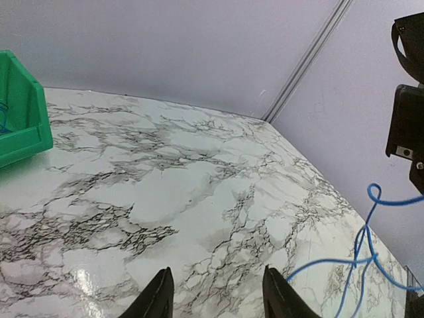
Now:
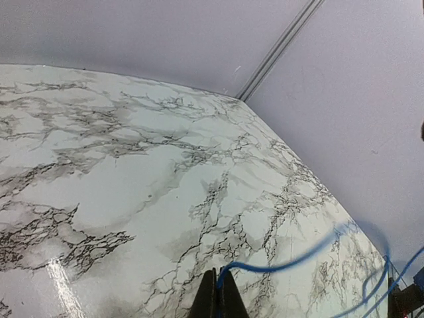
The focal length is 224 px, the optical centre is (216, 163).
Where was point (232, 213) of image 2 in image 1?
[257, 218]
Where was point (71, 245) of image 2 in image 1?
[129, 234]
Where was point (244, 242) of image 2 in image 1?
[268, 242]
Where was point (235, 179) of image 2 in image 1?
[261, 190]
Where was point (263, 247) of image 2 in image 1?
[284, 247]
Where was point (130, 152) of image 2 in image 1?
[172, 166]
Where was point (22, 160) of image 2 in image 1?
[85, 168]
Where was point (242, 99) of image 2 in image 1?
[268, 121]
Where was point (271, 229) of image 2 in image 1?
[292, 233]
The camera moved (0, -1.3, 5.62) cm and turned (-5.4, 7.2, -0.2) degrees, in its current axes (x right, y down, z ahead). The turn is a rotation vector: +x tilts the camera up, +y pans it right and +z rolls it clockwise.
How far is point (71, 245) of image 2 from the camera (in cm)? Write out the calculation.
Same point in image 1: (129, 234)
Lens distortion: too large to triangulate
Depth by eye: about 14.2 cm
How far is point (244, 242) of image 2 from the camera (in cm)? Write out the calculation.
Same point in image 1: (268, 242)
Lens distortion: too large to triangulate
Depth by eye: about 25.4 cm
